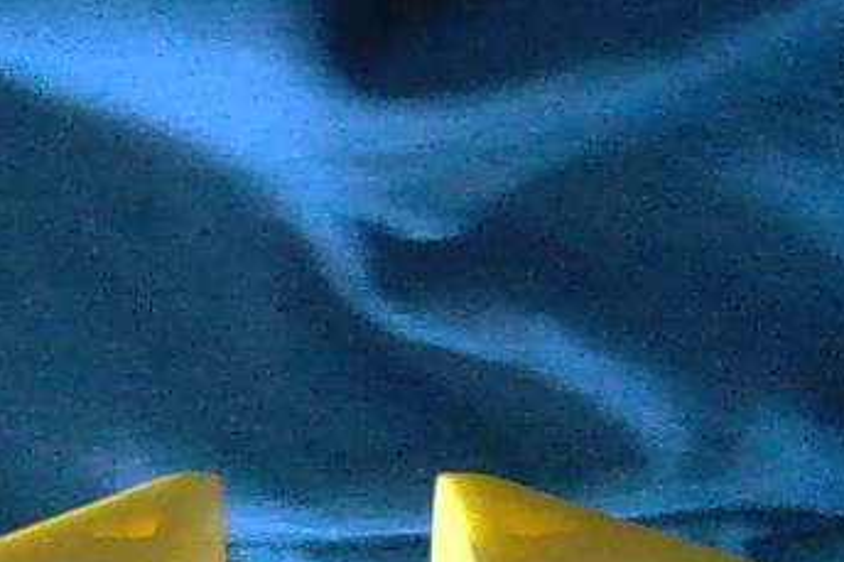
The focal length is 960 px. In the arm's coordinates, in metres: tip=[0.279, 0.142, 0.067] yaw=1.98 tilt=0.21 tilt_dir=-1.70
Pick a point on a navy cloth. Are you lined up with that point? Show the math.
Navy cloth: at (322, 38)
Spot straight below the gripper: (383, 300)
Gap right in the picture ≈ -0.007 m
Gap up in the picture ≈ 0.038 m
Picture right, in the arm's axes = (cos(yaw), sin(yaw)) = (cos(1.98), sin(1.98)) = (-0.398, 0.917)
Picture up, in the arm's axes = (-sin(yaw), cos(yaw)) = (-0.917, -0.398)
Move = gap right * picture right + gap up * picture up = -0.007 * (-0.398, 0.917) + 0.038 * (-0.917, -0.398) = (-0.032, -0.022) m
New position = tip + move = (0.279, 0.142) + (-0.032, -0.022) = (0.247, 0.120) m
Distance to move = sqrt((-0.032)^2 + (-0.022)^2) = 0.039 m
Lined up (within 0.02 m)? 0.039 >= 0.02, so no
